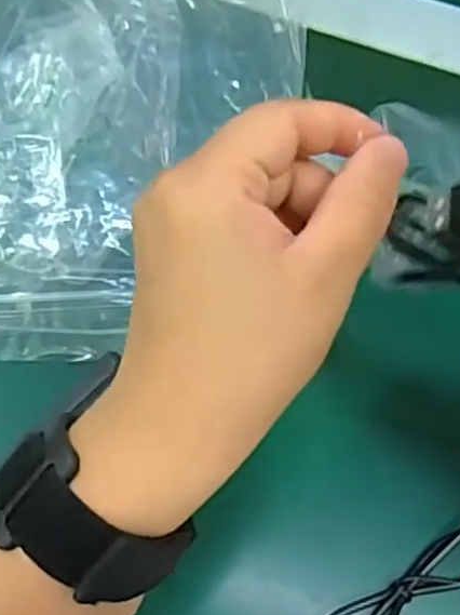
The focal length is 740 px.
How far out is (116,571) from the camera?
0.201 metres

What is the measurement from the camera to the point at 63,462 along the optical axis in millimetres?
212

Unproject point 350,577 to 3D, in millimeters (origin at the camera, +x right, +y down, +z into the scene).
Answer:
(51, 113, 309)

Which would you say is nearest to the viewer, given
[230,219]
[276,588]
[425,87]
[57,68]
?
[230,219]

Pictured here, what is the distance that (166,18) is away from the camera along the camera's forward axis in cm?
40.9

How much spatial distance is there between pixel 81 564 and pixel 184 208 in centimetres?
9.9

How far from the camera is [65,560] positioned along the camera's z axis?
203mm

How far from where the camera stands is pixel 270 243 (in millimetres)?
201

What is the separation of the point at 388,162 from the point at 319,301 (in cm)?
4.6

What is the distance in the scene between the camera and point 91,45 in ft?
1.272

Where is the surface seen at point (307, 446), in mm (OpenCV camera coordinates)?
(34, 60, 321)

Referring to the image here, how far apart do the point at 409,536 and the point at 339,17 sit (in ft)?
0.931

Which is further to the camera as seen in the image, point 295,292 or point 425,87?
point 425,87

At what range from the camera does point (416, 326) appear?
33.0cm

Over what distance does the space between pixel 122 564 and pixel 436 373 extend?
0.583 feet

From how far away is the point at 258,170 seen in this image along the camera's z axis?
0.660 feet

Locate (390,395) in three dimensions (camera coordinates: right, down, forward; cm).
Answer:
(7.1, 3.8, 32.4)

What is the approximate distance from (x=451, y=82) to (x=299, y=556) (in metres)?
0.279

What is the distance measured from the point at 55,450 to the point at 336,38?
0.301m

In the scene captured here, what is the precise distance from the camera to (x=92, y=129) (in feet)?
1.209

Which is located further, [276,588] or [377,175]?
[276,588]

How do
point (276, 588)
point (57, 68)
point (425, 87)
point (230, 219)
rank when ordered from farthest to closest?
point (425, 87), point (57, 68), point (276, 588), point (230, 219)

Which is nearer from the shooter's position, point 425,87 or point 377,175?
point 377,175
